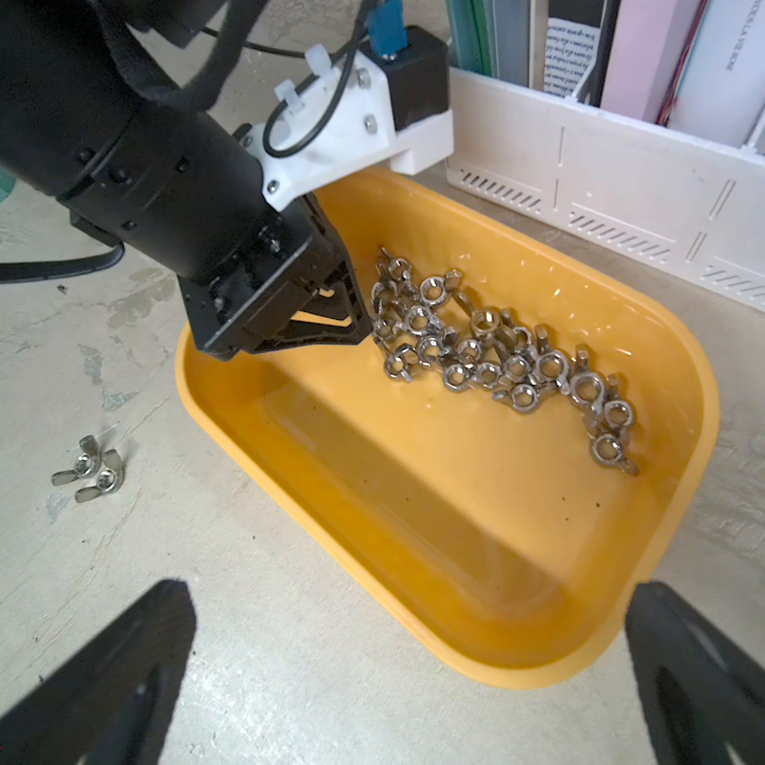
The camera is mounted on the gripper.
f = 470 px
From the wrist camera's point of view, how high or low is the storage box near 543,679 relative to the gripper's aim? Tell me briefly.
A correction of 0.08 m down.
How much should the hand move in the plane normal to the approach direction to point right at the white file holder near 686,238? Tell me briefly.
Jog 0.15 m to the right and 0.02 m up.
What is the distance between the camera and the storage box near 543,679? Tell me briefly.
About 0.16 m.
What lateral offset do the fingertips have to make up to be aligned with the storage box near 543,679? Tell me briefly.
Close to 0.05 m to the right.
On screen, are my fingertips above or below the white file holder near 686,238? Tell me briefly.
The fingertips appear below the white file holder near 686,238 in the photo.
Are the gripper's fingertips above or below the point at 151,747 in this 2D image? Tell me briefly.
In the 2D image, the gripper's fingertips are above the point at 151,747.
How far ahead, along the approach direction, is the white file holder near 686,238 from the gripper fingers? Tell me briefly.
Around 0.19 m forward.
